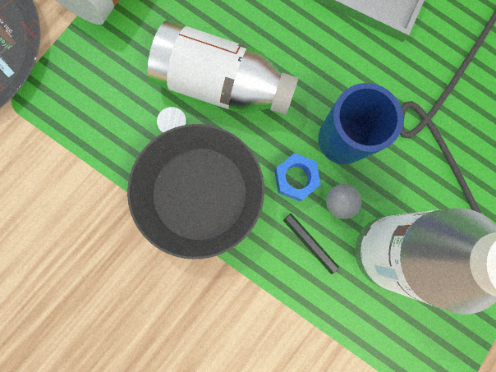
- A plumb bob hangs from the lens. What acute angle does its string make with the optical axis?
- 7°
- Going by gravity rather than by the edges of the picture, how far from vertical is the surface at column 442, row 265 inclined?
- 28°
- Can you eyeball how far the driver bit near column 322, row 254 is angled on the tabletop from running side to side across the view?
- 48°
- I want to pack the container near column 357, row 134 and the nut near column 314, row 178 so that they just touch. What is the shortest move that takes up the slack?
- 0.012 m
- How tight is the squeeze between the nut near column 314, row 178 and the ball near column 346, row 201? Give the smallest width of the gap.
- 0.009 m
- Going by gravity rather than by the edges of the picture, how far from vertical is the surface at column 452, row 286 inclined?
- 28°
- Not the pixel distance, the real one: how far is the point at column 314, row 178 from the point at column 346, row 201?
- 0.031 m
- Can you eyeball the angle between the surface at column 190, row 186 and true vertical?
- 90°
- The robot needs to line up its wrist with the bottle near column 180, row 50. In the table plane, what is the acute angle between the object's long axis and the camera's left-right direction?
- 18°
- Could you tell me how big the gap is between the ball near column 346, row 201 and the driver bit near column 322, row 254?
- 0.024 m
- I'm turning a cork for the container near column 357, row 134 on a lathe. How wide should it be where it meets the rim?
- 0.040 m
